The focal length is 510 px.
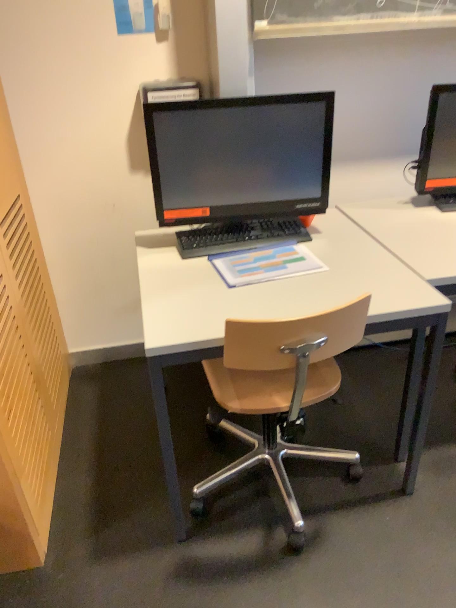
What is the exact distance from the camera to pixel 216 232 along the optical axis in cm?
174

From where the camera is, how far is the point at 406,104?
211 cm

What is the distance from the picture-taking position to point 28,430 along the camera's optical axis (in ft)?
5.06

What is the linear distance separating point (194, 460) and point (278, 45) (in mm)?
1586

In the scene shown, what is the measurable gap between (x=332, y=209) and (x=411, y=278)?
701 mm

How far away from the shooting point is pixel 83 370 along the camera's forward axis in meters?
2.38

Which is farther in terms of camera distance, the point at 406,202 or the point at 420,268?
the point at 406,202

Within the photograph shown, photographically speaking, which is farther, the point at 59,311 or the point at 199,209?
the point at 59,311

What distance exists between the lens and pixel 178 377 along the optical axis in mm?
2277

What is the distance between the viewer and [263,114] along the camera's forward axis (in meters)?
1.56

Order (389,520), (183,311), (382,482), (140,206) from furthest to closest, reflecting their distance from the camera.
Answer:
(140,206), (382,482), (389,520), (183,311)

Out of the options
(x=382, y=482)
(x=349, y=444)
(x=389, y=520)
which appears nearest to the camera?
(x=389, y=520)

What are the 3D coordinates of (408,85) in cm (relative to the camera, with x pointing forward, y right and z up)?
(207, 75, 87)

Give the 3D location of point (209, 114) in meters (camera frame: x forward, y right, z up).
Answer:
(1.54, -0.05, 0.56)

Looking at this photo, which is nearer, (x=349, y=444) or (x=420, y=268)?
(x=420, y=268)

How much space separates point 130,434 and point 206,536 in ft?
1.80

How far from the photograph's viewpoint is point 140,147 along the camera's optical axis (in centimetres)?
202

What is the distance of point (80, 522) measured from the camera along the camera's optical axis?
1639mm

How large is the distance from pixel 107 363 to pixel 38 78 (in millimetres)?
1256

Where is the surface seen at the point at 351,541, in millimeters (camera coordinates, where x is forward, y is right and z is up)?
(1529, 377, -739)

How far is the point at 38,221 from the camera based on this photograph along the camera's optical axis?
207 cm

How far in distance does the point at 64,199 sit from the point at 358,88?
1279 millimetres

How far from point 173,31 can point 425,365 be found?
145 cm
